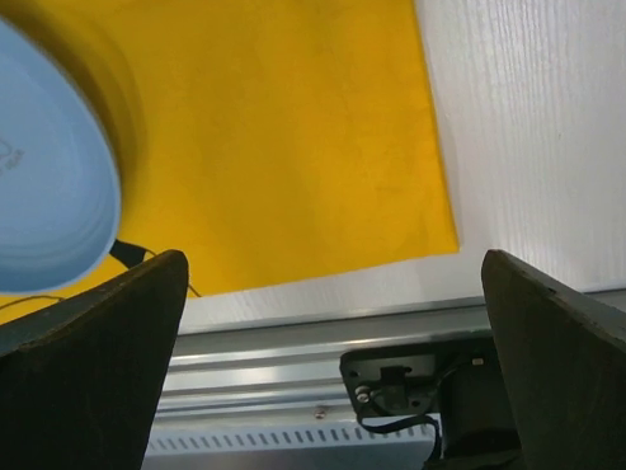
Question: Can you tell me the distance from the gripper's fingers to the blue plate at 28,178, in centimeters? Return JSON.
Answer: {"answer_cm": 24.3}

